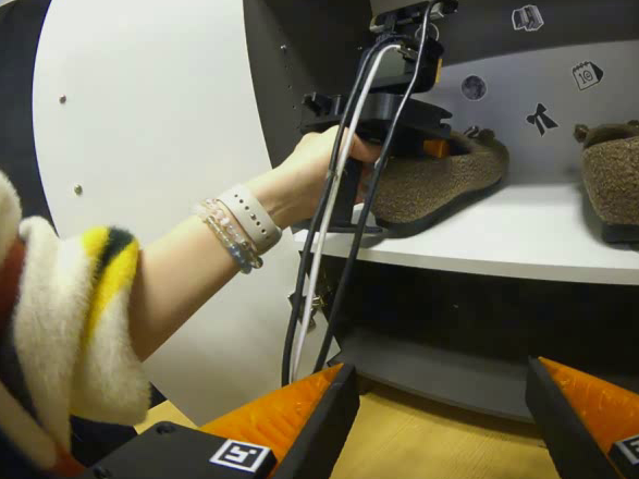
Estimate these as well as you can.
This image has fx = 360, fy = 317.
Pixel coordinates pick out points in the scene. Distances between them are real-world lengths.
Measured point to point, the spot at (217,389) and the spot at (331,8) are 61.9 centimetres apart.
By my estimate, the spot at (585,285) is 40.4 centimetres from the camera.
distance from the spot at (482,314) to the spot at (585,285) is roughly 17.0 centimetres
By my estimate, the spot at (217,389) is 36.7 centimetres from the camera.
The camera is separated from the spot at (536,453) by 30.1 centimetres.
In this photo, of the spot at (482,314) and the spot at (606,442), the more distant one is the spot at (482,314).
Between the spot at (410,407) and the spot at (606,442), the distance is 48.9 centimetres.
